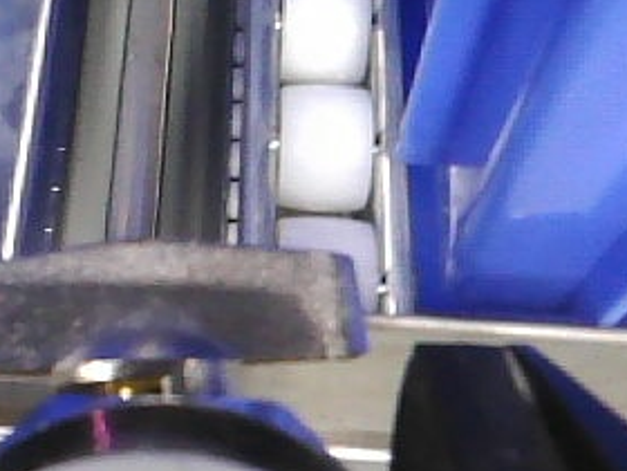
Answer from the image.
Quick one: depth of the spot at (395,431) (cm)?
11.7 centimeters.
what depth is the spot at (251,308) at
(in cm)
13.1 centimeters.
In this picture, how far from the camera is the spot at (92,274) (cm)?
12.3 centimeters.
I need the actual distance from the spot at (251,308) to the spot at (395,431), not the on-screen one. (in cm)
2.3 centimeters.
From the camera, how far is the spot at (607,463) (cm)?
9.6 centimeters.
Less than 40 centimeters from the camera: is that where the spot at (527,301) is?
Yes.
